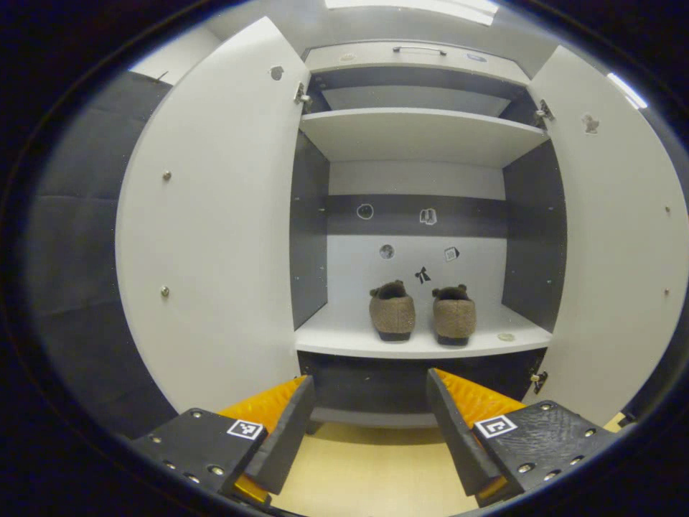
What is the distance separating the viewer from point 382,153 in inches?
21.10

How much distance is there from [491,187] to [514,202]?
0.083 meters

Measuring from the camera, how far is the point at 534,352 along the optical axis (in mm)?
326

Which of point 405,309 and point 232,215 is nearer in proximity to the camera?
point 232,215

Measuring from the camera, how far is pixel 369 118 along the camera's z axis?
0.369 m

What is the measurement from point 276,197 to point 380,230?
34.6 centimetres

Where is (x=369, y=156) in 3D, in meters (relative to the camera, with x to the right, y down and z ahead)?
(0.062, -0.315, 0.562)

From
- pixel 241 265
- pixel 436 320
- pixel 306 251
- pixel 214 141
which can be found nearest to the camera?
pixel 214 141

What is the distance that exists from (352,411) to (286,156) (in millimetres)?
596

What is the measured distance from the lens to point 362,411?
1.345ft

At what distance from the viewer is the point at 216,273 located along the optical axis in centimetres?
21.1

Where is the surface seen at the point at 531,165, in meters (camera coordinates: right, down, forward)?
(0.447, -0.262, 0.372)

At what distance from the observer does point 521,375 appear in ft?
1.125

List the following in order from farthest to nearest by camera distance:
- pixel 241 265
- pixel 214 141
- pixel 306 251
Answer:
1. pixel 306 251
2. pixel 241 265
3. pixel 214 141

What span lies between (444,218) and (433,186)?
10.6 centimetres

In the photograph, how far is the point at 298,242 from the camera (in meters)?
0.449

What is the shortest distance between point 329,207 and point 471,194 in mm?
401

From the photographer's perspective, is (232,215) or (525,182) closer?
(232,215)

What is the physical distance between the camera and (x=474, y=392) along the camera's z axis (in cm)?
9.5

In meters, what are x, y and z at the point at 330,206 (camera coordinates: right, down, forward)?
(-0.041, -0.166, 0.630)

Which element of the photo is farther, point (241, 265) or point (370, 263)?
point (370, 263)

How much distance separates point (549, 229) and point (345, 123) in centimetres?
50.6

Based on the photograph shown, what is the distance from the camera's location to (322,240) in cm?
60.0
